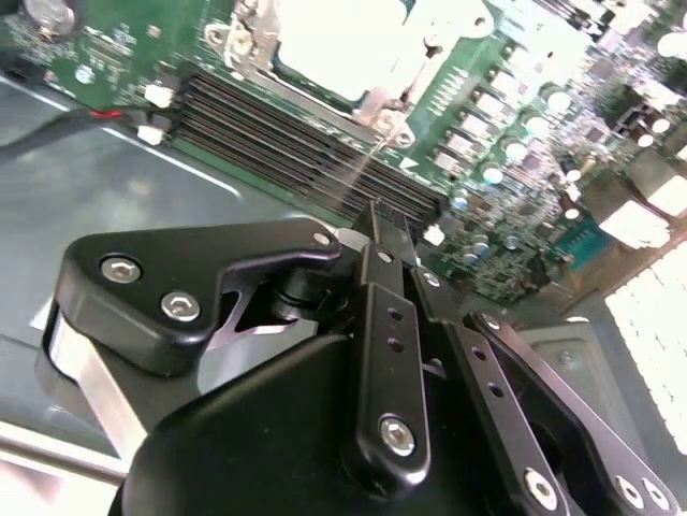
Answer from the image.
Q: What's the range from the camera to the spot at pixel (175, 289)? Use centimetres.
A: The depth is 8 cm.
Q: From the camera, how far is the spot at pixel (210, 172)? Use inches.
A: It's 9 in away.
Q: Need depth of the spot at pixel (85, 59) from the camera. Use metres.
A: It's roughly 0.20 m from the lens.
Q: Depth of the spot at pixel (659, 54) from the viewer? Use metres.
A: 0.17 m.
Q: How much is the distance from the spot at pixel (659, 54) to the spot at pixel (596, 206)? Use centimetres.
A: Best guess: 6 cm.
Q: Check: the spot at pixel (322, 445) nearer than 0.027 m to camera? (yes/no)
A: no
